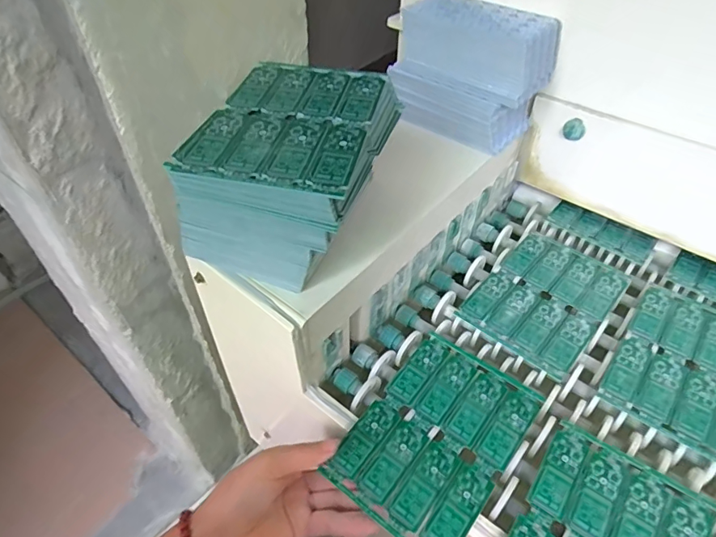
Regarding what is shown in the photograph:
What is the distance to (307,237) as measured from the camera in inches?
13.38

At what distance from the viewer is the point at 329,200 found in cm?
30.0

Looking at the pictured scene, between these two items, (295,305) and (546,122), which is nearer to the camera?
(295,305)

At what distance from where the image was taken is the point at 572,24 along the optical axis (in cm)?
51.9

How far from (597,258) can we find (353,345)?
33.0 centimetres

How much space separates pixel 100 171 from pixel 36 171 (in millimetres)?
74

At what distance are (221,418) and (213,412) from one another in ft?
0.093

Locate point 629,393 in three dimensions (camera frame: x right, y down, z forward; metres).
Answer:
(0.248, 0.114, 0.448)

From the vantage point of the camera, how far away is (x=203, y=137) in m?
0.339

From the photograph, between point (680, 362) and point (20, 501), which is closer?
point (680, 362)

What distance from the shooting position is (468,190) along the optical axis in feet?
1.778

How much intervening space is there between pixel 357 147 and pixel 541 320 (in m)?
0.289

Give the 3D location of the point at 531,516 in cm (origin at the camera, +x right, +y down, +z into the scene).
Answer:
(13.3, 19.0, 37.3)

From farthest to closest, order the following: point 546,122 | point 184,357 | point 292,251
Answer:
point 184,357, point 546,122, point 292,251

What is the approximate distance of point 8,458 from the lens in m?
1.556

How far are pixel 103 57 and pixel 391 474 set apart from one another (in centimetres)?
53.7

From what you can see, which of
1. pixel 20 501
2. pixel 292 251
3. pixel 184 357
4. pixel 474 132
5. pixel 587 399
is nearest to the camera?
pixel 292 251

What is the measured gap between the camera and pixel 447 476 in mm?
392

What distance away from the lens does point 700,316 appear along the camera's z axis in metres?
0.511

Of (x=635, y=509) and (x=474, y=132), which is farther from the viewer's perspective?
(x=474, y=132)

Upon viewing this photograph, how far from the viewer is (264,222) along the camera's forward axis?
341 millimetres

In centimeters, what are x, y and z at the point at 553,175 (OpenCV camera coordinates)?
(24.6, -11.7, 61.4)

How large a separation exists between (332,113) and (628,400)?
364mm
